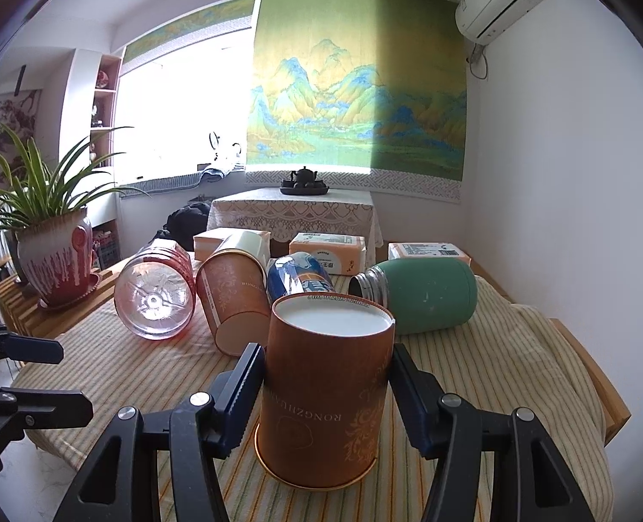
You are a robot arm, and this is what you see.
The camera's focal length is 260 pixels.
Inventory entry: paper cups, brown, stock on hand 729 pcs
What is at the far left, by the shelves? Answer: It is a leafy green plant in a pot.
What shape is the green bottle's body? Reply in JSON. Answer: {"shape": "cylinder"}
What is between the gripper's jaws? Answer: a brown paper cup
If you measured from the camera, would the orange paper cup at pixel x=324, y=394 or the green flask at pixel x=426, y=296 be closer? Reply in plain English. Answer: The orange paper cup is the nearer one.
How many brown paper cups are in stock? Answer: 729 pcs
